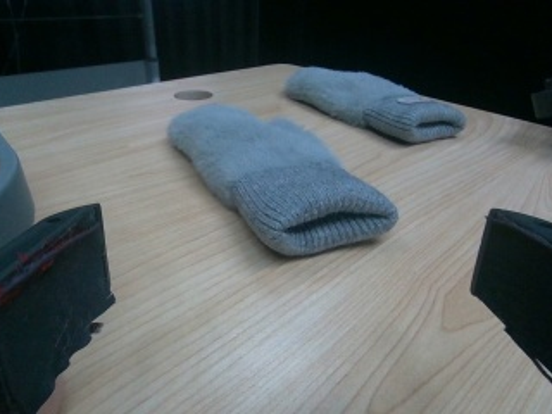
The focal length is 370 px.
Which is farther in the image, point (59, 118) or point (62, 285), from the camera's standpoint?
point (59, 118)

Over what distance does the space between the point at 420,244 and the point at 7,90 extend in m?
1.141

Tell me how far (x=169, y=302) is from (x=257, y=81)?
0.443 meters

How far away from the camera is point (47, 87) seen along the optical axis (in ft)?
3.303

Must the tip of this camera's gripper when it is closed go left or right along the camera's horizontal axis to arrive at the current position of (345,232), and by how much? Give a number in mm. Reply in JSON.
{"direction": "right", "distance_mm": 35}

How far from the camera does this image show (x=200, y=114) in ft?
1.041

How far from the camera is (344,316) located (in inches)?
6.81

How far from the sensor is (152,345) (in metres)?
0.151

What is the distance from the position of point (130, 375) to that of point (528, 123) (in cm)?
47.8

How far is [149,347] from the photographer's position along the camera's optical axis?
150mm

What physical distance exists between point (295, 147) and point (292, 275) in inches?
4.21

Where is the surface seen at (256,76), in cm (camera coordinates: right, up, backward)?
(-3.1, 20.2, -57.9)

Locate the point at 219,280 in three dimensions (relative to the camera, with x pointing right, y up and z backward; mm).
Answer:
(-28, -37, -187)

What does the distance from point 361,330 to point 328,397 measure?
0.122 ft

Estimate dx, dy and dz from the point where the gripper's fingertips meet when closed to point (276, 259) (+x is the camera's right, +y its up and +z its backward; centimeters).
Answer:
(-0.4, -2.2, -9.2)

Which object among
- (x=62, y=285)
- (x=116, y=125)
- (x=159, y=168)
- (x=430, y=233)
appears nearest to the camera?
(x=62, y=285)

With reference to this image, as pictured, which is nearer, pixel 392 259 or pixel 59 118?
pixel 392 259

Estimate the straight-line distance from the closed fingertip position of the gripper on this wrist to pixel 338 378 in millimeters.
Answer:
71

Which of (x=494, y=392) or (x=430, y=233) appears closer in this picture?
(x=494, y=392)

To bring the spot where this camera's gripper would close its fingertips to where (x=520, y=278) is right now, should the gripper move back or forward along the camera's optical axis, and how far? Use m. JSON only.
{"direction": "back", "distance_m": 0.034}

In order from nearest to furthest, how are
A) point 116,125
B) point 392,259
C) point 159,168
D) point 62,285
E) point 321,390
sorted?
point 62,285 < point 321,390 < point 392,259 < point 159,168 < point 116,125

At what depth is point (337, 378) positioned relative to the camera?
5.71 inches

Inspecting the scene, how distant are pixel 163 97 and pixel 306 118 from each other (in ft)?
0.611

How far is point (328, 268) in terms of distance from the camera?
0.202m

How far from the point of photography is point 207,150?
0.879 ft

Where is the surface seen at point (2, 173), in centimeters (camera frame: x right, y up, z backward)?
(-6.8, 0.8, -8.8)

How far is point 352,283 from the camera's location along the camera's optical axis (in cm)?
19.3
